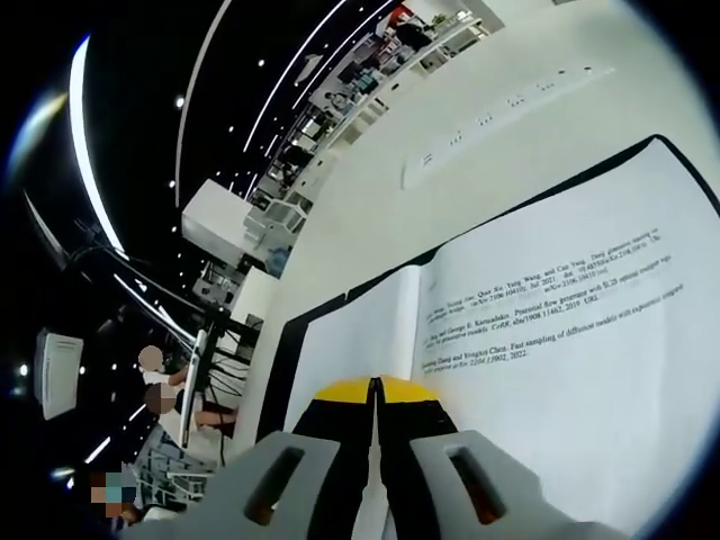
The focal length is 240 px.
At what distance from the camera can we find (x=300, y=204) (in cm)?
293.4

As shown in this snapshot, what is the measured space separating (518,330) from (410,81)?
215.7 cm

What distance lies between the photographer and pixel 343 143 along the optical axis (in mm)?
2360

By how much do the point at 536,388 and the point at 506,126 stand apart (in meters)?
0.211

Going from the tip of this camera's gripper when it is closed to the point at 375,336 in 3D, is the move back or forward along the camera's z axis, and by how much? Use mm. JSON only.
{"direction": "forward", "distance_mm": 35}

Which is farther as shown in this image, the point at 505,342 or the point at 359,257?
the point at 359,257

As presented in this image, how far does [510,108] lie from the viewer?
16.4 cm

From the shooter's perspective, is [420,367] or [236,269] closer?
[420,367]

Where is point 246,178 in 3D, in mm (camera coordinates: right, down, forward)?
(-2755, -2167, 4496)

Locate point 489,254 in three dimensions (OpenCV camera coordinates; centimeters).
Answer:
(6.1, -1.0, 10.9)

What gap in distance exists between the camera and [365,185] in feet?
1.278

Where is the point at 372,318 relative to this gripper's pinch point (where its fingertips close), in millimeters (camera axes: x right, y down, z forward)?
(-2, -29, 48)

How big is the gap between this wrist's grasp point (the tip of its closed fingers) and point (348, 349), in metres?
0.064

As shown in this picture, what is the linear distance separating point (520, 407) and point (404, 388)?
50 mm

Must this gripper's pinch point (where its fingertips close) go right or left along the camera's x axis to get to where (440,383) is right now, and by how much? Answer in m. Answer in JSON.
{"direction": "right", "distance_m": 0.029}

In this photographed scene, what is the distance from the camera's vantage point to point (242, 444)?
30.2cm

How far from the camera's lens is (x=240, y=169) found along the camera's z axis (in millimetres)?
4346

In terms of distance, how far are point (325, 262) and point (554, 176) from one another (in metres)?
0.310

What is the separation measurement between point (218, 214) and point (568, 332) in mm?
4695

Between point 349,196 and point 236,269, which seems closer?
point 349,196

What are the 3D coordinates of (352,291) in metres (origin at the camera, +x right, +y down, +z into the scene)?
(-0.017, 0.017, 0.237)

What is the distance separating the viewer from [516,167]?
13.4 centimetres

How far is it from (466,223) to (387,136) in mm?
408

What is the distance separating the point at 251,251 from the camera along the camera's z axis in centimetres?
376.0

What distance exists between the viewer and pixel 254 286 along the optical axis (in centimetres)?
180.2

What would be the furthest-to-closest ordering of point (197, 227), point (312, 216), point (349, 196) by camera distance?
point (197, 227), point (312, 216), point (349, 196)

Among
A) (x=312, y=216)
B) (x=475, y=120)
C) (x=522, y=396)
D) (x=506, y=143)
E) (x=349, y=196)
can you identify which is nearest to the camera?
(x=522, y=396)
